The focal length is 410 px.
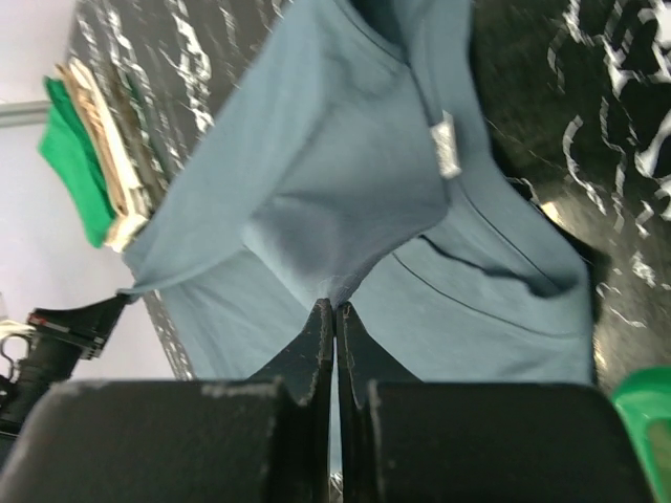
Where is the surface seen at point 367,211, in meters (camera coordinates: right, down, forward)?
(0.016, -0.026, 0.241)

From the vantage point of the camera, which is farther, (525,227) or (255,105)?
(255,105)

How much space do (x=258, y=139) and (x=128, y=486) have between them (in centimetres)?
31.9

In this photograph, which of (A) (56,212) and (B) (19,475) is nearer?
(B) (19,475)

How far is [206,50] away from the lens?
347mm

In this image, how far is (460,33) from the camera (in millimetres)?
188

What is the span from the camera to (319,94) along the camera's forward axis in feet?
0.832

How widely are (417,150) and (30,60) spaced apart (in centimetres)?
69.5

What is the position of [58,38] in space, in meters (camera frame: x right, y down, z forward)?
(-0.411, -0.318, 0.593)

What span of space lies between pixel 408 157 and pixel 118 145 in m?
0.499

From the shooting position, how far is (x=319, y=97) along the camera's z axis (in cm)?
25.4

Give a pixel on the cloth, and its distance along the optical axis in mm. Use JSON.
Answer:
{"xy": [346, 178], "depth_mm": 259}

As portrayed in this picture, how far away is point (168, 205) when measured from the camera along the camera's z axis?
1.631 feet

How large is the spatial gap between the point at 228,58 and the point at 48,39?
45.0 centimetres

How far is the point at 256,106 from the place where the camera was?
313mm

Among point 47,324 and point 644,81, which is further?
point 47,324

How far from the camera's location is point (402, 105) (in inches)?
8.63

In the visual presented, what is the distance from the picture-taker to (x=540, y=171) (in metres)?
0.184
